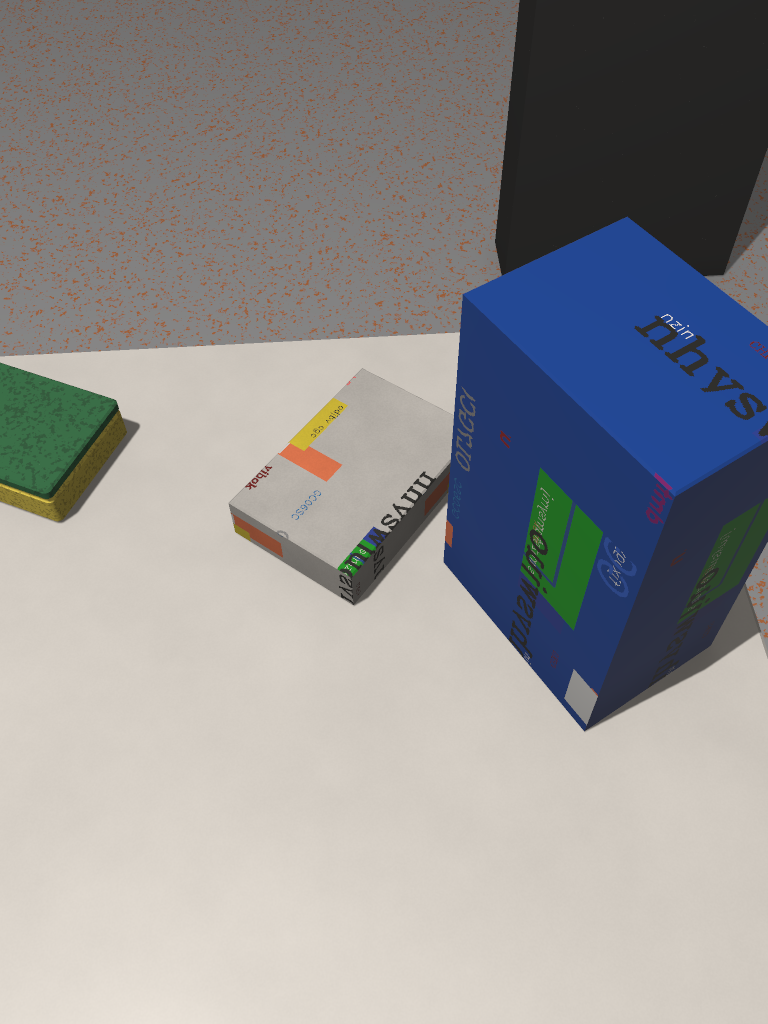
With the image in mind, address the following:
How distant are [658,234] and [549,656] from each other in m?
1.373

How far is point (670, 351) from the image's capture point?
291 millimetres

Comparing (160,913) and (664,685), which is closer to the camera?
(160,913)

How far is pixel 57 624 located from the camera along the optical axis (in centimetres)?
41.7

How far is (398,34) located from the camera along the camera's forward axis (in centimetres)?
215.2

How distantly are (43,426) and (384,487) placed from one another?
0.528 ft

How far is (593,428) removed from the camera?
0.915ft

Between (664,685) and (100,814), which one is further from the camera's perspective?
(664,685)

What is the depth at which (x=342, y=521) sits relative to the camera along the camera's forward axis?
41.8 cm

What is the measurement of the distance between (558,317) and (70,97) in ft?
6.629

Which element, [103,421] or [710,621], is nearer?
[710,621]

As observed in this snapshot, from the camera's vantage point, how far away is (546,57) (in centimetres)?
133.9

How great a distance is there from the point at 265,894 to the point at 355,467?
0.180 m

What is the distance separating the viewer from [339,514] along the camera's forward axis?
0.420 m

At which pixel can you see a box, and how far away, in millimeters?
(350, 485), 429 millimeters

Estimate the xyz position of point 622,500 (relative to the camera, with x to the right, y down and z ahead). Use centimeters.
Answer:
(6.9, -0.3, 28.3)

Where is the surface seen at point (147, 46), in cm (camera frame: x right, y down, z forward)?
(-51.5, -101.4, 213.3)

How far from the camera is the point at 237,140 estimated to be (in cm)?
192.6
